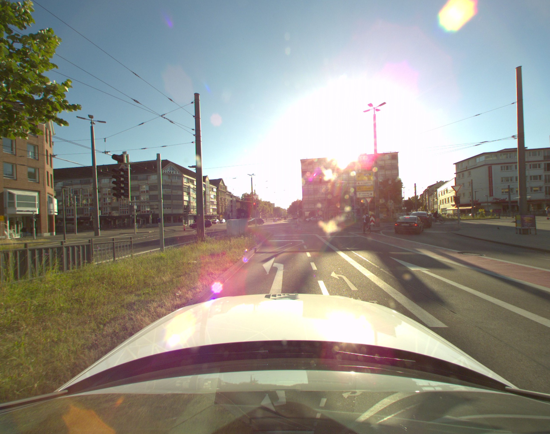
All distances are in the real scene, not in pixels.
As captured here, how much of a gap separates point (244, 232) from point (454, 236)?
14.3 metres

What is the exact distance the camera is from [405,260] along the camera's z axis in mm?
6860

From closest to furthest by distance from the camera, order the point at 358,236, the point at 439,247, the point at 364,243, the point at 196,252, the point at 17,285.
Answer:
1. the point at 17,285
2. the point at 196,252
3. the point at 439,247
4. the point at 364,243
5. the point at 358,236

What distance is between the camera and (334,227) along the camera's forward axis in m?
25.9

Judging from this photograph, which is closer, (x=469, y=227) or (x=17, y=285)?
(x=17, y=285)

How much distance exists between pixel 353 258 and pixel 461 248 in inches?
236

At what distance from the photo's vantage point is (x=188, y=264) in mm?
6168

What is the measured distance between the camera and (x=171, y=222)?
210ft

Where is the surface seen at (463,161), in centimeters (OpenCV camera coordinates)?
(5297, -1535, 5898)

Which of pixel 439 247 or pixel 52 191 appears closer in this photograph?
pixel 439 247

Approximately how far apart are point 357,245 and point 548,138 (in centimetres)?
887

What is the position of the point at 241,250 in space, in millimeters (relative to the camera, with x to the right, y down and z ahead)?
(-1511, 1412, 8390)

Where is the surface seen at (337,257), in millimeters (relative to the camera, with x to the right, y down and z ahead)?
(2152, 1513, 7566)

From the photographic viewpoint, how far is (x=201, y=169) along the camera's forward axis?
37.2ft

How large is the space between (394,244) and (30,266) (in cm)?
1320

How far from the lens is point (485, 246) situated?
9.84 m

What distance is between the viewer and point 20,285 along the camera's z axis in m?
3.55

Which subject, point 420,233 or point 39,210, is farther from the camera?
point 39,210

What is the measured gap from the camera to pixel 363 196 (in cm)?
2307

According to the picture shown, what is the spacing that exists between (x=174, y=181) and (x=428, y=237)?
6689 centimetres

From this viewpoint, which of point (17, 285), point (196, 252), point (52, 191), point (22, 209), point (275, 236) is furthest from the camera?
point (52, 191)

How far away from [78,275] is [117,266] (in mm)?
958

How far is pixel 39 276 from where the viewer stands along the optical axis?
4403mm
